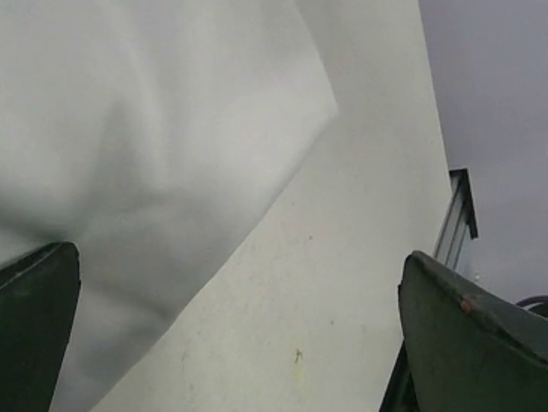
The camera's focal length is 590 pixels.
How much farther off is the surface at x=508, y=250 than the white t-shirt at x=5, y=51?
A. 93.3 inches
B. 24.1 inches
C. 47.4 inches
B
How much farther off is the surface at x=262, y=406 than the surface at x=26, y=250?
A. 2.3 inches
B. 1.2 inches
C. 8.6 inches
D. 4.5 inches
D
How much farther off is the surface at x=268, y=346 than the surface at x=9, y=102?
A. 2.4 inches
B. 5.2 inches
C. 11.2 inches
B
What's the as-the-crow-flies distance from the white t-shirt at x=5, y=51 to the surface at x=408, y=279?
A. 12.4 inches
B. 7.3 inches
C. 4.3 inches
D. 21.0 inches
C
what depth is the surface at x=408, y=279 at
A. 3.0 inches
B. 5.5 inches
B
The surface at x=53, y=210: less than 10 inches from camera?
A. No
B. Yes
B
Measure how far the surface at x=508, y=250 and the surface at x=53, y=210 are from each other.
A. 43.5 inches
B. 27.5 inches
B
